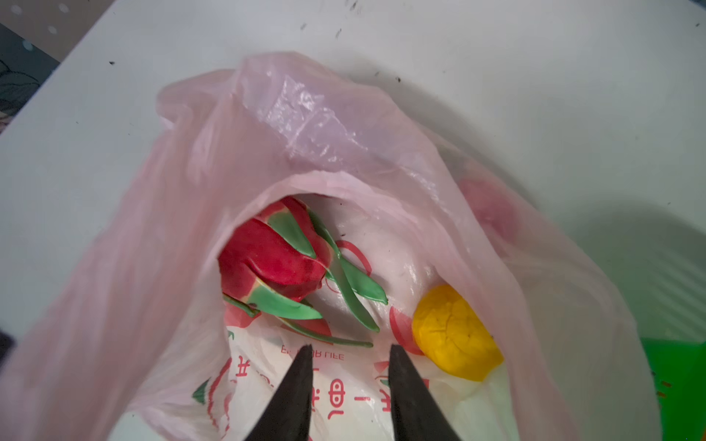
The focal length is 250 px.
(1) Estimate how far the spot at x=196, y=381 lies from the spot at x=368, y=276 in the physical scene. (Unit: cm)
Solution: ~15.4 centimeters
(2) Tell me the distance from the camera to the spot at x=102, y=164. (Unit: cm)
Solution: ~26.3 centimeters
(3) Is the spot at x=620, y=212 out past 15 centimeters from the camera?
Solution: yes
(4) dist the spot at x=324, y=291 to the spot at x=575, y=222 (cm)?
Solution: ~25.6 centimeters
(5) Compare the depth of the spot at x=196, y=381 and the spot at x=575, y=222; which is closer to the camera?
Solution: the spot at x=196, y=381
